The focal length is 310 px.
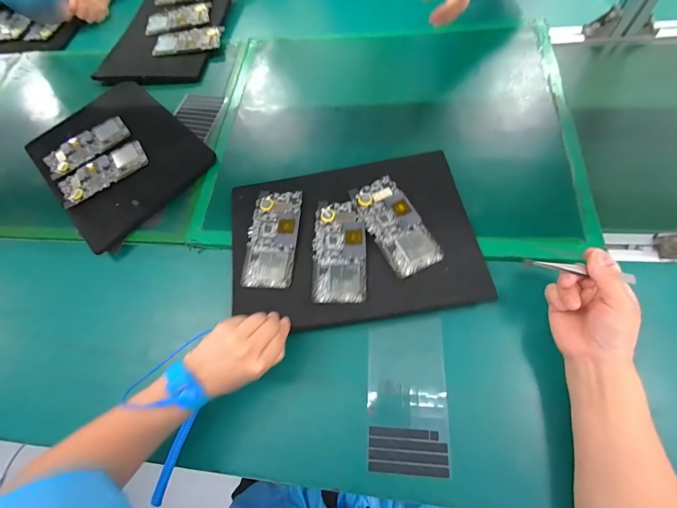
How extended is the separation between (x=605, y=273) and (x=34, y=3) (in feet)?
4.113

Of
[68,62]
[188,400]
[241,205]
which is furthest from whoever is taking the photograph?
[68,62]

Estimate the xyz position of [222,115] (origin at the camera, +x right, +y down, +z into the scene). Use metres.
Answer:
(-0.218, -0.260, 0.584)

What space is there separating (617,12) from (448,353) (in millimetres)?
643

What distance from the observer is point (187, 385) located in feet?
1.053

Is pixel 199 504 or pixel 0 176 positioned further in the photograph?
pixel 0 176

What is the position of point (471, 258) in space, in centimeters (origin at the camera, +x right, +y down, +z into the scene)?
(17.7, 0.5, 41.2)

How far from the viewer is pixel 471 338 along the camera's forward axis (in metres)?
0.431

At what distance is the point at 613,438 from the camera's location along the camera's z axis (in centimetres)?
29.6

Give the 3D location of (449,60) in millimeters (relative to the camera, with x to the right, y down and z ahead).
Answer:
(234, -408, 657)

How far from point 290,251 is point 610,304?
0.370 meters

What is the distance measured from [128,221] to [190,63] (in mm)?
366

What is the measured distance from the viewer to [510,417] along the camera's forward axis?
382 mm

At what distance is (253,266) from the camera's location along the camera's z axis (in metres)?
0.445

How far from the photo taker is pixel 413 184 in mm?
467

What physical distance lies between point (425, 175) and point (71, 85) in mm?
887

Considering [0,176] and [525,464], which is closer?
[525,464]

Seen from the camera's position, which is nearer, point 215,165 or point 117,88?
point 215,165

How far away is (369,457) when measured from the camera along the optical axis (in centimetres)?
36.4

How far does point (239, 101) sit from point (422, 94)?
401mm

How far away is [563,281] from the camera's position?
0.338 m

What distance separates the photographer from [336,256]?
1.420ft

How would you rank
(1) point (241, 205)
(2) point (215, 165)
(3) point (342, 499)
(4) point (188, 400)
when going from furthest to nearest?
(2) point (215, 165)
(1) point (241, 205)
(3) point (342, 499)
(4) point (188, 400)
